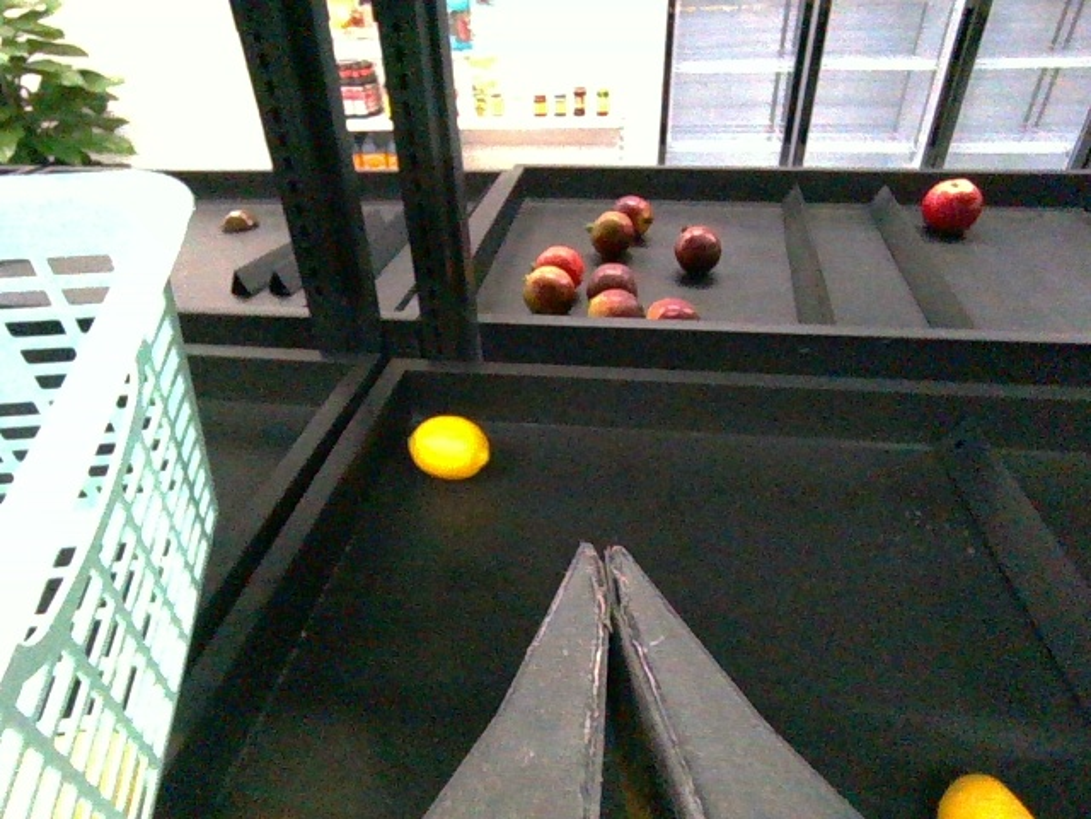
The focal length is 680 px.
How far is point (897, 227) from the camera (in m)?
1.247
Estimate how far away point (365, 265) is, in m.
0.864
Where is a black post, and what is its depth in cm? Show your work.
Location: (437, 137)
Opposite edges: (401, 183), (463, 174)
Span in the image = √((463 − 401)² + (183 − 174)²) = 63 px
Real span ≈ 7.2 cm
Distance = focal length × real span / span in the image = 680 × 7.2 / 63 = 77.7 cm
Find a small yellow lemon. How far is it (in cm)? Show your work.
Location: (449, 444)
Opposite edges: (409, 447), (488, 447)
Span in the image = 488 − 409 = 79 px
Real span ≈ 8.9 cm
Distance = focal length × real span / span in the image = 680 × 8.9 / 79 = 76.6 cm
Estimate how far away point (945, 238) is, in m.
1.287
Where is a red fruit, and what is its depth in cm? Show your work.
Location: (952, 205)
Opposite edges: (932, 187), (971, 225)
Span in the image = √((971 − 932)² + (225 − 187)²) = 54 px
Real span ≈ 10.2 cm
Distance = focal length × real span / span in the image = 680 × 10.2 / 54 = 128.4 cm
